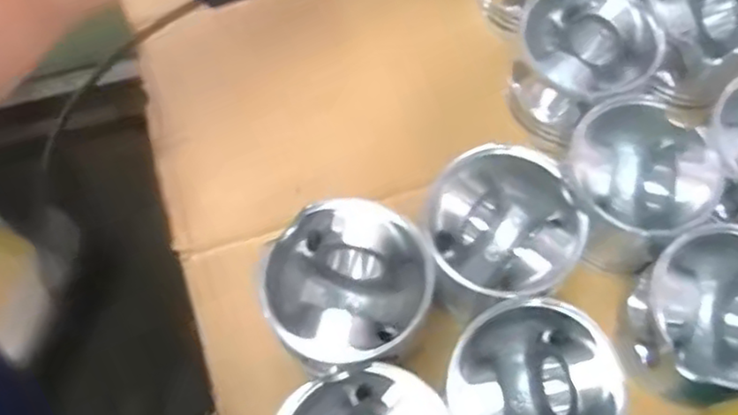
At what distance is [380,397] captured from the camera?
0.332 m

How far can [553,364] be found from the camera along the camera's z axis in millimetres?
355

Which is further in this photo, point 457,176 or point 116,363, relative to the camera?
point 116,363

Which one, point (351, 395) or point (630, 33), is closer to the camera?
point (351, 395)

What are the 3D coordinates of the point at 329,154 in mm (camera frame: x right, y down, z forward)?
(-25, -35, 459)

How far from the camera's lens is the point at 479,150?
0.379m

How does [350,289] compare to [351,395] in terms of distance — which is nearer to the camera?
[351,395]

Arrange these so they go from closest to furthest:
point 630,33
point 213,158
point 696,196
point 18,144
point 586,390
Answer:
point 586,390 < point 696,196 < point 630,33 < point 213,158 < point 18,144

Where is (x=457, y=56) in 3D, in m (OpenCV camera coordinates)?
(0.064, -0.108, 0.482)

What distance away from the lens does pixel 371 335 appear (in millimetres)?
350

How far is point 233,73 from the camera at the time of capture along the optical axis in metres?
0.493

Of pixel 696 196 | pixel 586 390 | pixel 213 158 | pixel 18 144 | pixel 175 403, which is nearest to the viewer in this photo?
pixel 586 390

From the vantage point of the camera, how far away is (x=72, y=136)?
4.992 feet

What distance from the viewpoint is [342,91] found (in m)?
0.474

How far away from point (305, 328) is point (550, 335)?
0.132 m

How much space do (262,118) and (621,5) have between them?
0.820 feet

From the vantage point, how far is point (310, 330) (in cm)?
35.4

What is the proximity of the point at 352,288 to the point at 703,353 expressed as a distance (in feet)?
0.691

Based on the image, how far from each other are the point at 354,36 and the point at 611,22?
0.181 meters

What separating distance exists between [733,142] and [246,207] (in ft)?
1.010

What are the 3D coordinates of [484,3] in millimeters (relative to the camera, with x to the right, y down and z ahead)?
(91, -160, 526)

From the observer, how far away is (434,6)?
50.5 centimetres

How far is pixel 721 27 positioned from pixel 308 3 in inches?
11.90
